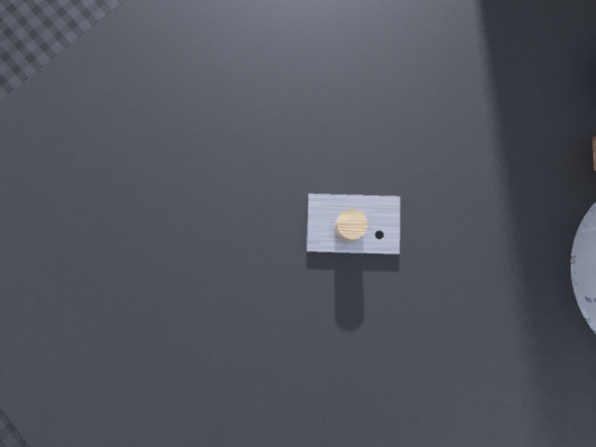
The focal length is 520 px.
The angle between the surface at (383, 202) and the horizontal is 0°.
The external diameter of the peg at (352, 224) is 3 cm.
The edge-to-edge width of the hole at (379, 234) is 1 cm.
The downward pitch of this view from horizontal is 84°.
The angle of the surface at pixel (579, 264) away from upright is 1°.
